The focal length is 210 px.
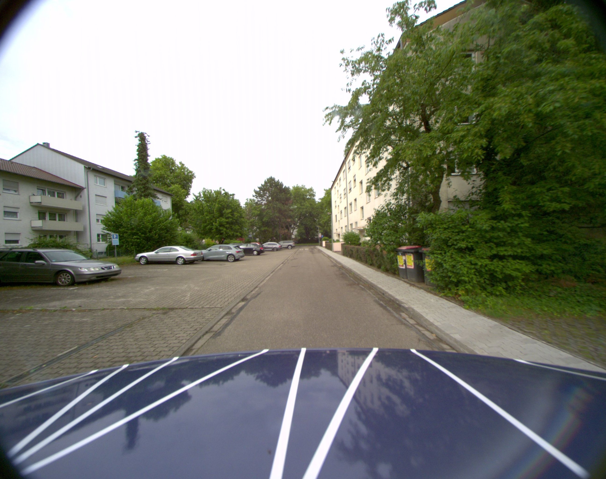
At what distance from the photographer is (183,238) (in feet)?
78.6

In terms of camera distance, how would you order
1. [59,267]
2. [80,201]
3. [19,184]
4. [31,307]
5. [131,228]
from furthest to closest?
[80,201]
[19,184]
[131,228]
[59,267]
[31,307]

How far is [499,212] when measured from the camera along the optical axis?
4910mm

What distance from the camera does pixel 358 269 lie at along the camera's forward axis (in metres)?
10.8

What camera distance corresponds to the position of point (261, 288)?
309 inches

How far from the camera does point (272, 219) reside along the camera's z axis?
46.6 meters

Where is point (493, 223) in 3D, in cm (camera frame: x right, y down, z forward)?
(390, -37, 438)

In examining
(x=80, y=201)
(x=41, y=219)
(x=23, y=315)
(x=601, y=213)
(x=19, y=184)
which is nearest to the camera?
(x=601, y=213)

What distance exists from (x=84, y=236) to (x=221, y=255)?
25.5 m

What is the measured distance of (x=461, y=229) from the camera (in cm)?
457

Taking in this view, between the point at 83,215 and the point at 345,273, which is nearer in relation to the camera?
the point at 345,273

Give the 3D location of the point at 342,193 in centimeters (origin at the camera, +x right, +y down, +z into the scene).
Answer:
(616, -786, 3461)

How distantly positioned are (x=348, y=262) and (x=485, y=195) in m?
9.27

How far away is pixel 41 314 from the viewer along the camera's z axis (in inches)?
208

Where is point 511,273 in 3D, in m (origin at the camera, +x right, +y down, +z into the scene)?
(4.08, 0.62, 4.19)

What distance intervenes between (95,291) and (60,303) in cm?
141

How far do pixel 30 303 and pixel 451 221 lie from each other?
11.7m

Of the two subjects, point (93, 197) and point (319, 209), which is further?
point (319, 209)

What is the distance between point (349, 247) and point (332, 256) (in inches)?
154

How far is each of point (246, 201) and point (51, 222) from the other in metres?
47.0

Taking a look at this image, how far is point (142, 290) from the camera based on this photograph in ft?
25.9

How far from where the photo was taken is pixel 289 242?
41104 mm

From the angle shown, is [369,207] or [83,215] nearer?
[369,207]
